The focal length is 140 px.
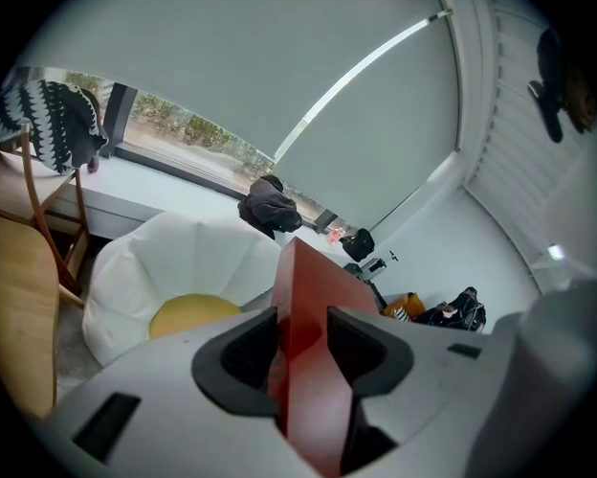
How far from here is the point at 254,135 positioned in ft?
1.905

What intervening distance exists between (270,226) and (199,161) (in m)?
0.626

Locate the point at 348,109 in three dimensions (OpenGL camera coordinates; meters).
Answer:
(0.272, 0.705, -0.606)

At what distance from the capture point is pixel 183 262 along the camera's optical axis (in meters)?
0.468

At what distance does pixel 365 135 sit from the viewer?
2.505 feet

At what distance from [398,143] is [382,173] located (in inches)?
11.63

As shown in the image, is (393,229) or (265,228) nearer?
(265,228)

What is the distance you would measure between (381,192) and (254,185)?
4.016ft

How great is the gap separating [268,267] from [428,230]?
2.869 m

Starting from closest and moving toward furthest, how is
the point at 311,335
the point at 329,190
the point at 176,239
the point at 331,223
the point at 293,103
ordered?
the point at 311,335
the point at 176,239
the point at 293,103
the point at 329,190
the point at 331,223

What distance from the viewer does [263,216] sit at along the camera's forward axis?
0.745 meters

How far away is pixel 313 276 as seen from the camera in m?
0.127

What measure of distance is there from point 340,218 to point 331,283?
4.985 feet

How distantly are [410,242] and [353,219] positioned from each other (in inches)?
65.15

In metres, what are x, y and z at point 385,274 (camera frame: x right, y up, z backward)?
(1.650, -0.678, -2.477)

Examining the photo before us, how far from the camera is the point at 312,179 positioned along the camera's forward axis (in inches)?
35.32

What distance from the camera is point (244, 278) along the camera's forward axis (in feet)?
2.005

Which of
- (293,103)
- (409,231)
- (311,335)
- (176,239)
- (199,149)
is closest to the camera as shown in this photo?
(311,335)

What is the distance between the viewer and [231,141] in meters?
0.736

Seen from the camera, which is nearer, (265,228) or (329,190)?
(265,228)

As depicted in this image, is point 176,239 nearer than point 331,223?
Yes

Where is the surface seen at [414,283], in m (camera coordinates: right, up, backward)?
(2.078, -0.792, -2.117)

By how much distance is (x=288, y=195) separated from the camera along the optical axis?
1.162m
